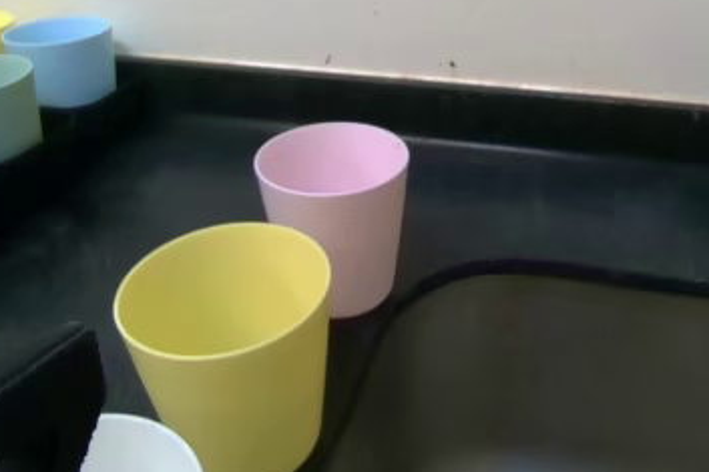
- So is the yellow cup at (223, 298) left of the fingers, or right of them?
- Left
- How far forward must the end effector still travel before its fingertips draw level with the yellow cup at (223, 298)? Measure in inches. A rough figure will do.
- 6 in
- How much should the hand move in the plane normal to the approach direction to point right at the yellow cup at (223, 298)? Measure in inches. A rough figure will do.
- Left: 3 in; down: 4 in
